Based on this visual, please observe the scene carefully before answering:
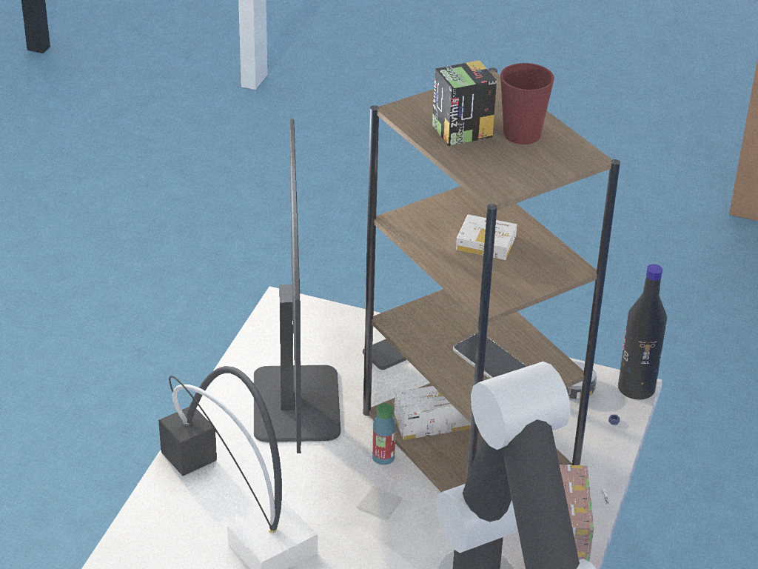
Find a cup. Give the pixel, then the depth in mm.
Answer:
(525,101), 2776 mm

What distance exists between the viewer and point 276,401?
11.018 feet

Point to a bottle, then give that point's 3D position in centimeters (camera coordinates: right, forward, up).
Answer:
[643,340], at (51.7, 330.9, -10.9)

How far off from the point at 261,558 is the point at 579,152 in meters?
0.896

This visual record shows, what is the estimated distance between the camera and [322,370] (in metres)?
3.435

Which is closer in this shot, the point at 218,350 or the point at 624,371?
the point at 624,371

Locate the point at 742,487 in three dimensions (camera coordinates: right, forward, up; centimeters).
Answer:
(97.3, 453.5, -54.4)

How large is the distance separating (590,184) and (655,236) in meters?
0.341

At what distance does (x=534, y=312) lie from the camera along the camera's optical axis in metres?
5.113

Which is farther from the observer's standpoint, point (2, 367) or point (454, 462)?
point (2, 367)

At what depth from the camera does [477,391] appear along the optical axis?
2618 millimetres

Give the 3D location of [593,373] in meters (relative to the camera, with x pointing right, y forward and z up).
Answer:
(0.431, 3.409, -0.180)

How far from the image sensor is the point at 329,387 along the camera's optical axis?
11.140ft

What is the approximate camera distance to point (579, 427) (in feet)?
10.357

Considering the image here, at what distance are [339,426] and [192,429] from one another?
302mm

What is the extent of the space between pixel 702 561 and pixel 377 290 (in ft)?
4.530

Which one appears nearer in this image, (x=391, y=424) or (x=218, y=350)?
(x=391, y=424)

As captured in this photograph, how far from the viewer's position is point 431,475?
3.201 m

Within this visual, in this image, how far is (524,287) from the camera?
2.909 metres
